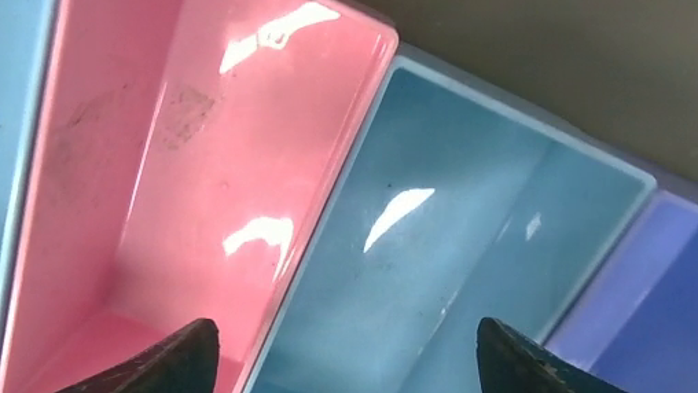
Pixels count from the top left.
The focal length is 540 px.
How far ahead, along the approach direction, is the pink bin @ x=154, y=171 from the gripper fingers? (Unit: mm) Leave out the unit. 86
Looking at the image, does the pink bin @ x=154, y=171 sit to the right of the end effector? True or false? False
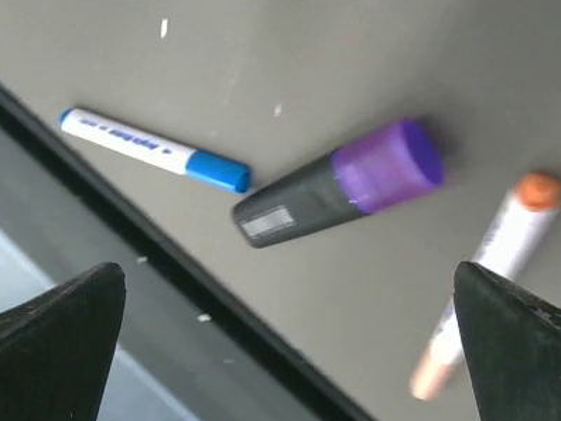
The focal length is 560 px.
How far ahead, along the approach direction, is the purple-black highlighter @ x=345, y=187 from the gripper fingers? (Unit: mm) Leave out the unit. 49
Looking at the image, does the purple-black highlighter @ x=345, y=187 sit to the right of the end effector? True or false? True
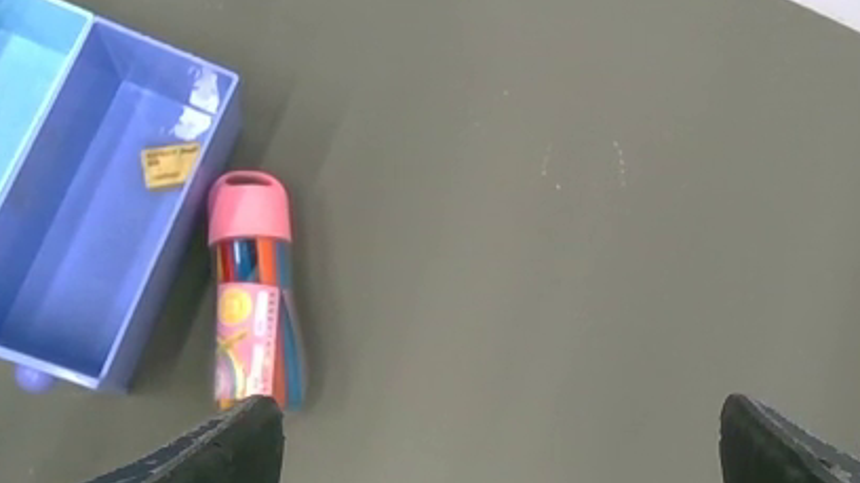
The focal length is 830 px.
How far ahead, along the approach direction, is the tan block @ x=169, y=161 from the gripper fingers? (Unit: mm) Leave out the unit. 271
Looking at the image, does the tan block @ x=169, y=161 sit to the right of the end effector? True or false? False
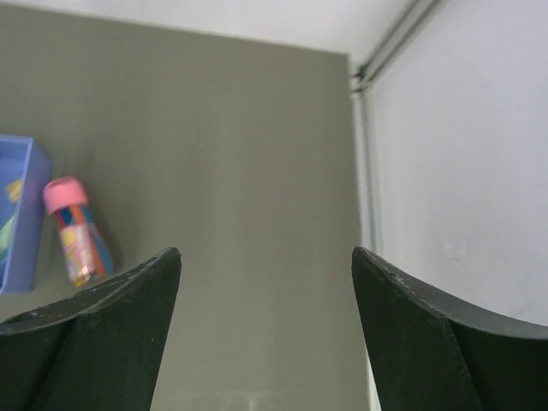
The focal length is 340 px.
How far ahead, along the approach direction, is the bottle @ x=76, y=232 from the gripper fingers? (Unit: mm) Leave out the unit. 147
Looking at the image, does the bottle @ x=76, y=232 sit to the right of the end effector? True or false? False
